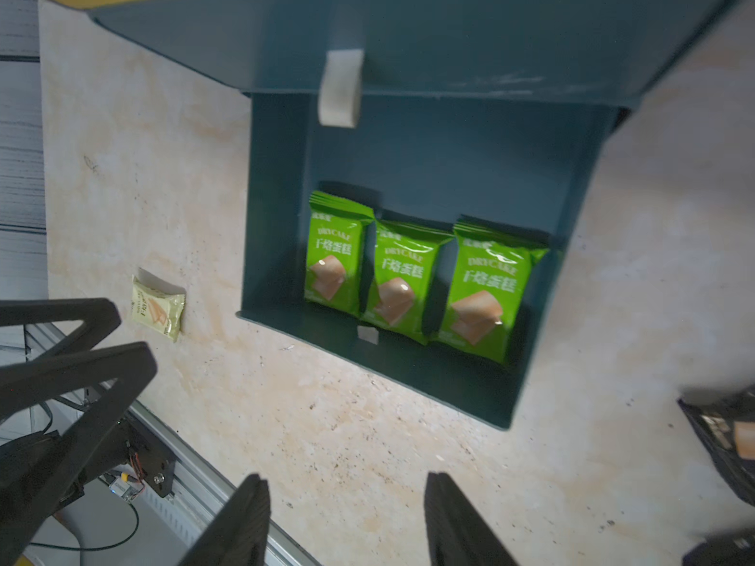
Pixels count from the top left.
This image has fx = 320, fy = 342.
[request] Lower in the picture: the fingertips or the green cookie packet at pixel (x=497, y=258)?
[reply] the fingertips
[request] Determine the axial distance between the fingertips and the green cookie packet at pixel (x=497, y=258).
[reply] 111 mm
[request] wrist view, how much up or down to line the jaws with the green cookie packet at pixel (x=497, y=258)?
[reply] up by 19 mm
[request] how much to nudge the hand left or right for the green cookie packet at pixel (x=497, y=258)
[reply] right by 78 mm
